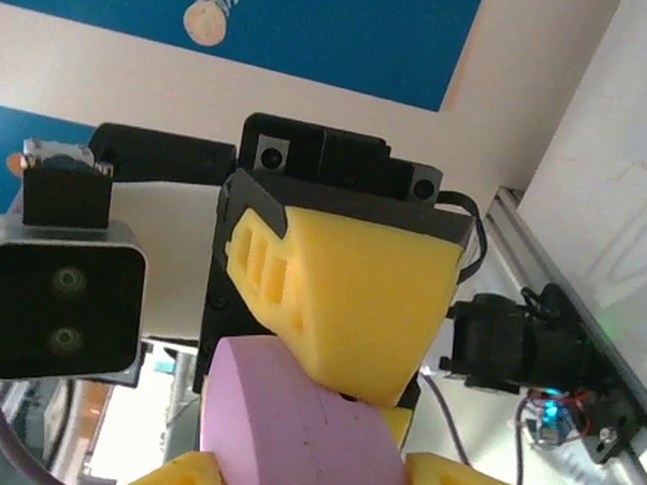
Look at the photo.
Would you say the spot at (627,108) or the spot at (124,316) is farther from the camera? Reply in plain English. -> The spot at (627,108) is further away.
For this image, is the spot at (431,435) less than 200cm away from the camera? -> Yes
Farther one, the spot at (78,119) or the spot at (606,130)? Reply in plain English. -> I think the spot at (78,119).
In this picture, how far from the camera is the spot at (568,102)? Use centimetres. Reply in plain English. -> The camera is 75.8cm from the spot at (568,102).
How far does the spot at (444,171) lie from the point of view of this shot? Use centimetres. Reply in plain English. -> I'd estimate 80.0cm.
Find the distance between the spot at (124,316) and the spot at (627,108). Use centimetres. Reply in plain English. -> They're about 58.6cm apart.
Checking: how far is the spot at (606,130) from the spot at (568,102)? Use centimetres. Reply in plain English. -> My estimate is 15.8cm.
